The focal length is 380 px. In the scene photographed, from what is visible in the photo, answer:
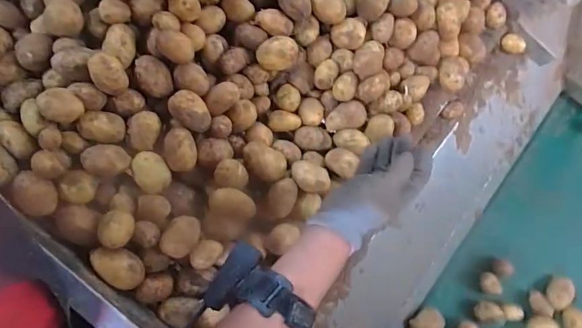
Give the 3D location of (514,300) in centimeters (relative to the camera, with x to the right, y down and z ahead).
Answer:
(41.4, 25.3, 70.3)

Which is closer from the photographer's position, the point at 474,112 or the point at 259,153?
the point at 259,153

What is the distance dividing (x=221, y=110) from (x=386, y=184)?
24.7cm

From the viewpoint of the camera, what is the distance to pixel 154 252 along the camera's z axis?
46.5 centimetres

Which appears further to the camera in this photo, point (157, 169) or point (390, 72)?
point (390, 72)

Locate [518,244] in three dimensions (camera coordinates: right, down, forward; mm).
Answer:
(452, 161, 755)

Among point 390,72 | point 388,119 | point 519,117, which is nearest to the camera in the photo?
point 388,119

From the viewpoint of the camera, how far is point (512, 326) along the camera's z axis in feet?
2.281

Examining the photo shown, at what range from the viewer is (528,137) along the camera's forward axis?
2.555 feet

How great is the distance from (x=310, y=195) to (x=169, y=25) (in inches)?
11.40

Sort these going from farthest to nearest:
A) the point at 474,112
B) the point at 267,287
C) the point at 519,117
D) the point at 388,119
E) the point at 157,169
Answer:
1. the point at 519,117
2. the point at 474,112
3. the point at 388,119
4. the point at 157,169
5. the point at 267,287

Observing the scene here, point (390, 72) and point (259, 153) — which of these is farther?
point (390, 72)

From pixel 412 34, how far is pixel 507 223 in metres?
0.446

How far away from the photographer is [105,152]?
454mm

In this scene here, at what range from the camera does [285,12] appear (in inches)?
21.00

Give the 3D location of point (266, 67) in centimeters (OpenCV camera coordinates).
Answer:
(-3.4, -13.5, 53.0)

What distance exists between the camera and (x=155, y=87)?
48.2cm

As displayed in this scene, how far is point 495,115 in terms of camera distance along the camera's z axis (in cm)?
71.8

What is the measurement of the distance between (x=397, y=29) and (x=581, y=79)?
1.650 ft

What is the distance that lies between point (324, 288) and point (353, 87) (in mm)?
324

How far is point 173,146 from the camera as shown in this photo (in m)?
0.470

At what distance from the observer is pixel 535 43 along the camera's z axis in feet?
2.242

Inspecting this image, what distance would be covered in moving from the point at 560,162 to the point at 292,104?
0.623m
